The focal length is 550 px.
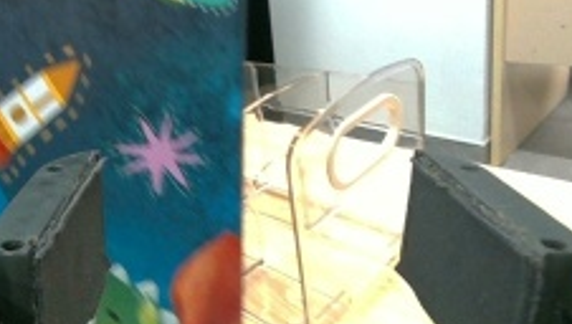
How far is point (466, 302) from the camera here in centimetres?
8.5

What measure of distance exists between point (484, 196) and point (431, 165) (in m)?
0.01

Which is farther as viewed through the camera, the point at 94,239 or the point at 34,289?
the point at 94,239

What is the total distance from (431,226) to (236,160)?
0.05 m

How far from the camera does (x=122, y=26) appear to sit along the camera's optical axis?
0.409 feet

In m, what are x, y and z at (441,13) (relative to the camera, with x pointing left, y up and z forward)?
(-0.414, 0.402, 1.554)

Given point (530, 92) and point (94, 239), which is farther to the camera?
point (530, 92)

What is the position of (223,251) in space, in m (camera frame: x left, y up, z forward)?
(0.016, -0.023, 0.139)

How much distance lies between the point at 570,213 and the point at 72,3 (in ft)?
1.37

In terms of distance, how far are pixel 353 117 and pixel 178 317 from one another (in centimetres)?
19.5

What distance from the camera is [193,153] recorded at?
0.432ft

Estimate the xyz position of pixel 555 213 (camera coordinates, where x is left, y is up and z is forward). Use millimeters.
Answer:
(-199, -39, 443)

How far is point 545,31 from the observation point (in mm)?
1443

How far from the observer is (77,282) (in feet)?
0.26

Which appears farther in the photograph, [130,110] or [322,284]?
[322,284]

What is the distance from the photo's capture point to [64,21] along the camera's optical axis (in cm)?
12.6

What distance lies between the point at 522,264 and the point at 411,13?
5.341ft

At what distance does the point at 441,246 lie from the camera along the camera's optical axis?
9.0 centimetres

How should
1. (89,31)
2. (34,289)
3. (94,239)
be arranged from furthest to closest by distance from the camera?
1. (89,31)
2. (94,239)
3. (34,289)

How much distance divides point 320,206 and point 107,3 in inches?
8.41

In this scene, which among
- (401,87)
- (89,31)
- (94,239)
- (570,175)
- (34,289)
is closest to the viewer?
(34,289)

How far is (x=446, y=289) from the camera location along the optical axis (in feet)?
0.29

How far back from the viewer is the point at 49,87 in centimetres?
13.2
